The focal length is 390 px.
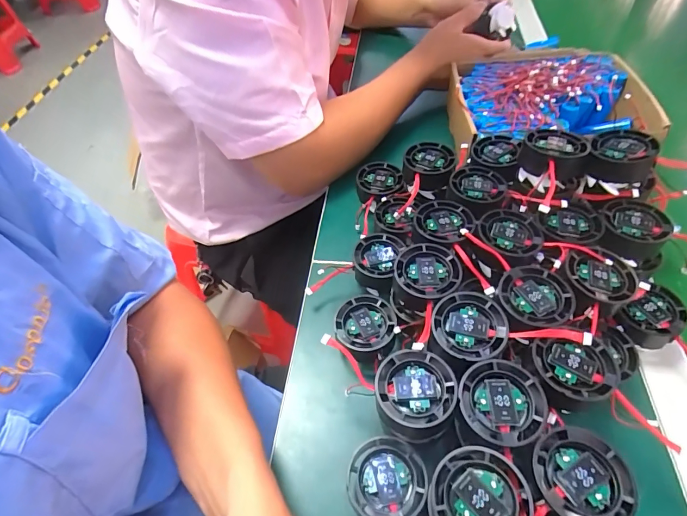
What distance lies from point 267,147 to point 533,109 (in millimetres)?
300

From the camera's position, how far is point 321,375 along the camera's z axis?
35.7cm

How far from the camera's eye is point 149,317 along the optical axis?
1.038ft

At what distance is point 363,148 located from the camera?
474mm

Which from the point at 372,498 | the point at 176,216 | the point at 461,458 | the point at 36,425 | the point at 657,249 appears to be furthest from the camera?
the point at 176,216

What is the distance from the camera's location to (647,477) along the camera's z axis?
279 mm

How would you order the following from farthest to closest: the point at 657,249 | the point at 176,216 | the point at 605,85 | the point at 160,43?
the point at 176,216 > the point at 605,85 > the point at 160,43 > the point at 657,249

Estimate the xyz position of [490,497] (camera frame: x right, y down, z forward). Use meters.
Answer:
(0.082, 0.133, 0.219)

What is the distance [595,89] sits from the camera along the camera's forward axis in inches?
17.90

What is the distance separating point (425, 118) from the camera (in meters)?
0.57

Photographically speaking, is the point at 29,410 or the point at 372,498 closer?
the point at 29,410

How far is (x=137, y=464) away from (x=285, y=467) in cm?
10.6

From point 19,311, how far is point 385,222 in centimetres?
29.8

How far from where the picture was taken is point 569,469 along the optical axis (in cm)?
22.6

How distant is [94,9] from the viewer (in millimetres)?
2207

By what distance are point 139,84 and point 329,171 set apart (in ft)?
0.85

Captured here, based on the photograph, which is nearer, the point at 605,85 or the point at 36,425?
the point at 36,425

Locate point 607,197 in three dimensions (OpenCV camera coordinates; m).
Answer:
(0.237, -0.055, 0.355)

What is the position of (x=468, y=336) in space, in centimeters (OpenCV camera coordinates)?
(9.0, 5.6, 28.2)

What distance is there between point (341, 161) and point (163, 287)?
246mm

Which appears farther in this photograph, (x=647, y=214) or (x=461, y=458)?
(x=647, y=214)

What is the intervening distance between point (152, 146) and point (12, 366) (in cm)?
44.3

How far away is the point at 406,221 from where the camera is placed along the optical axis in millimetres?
401
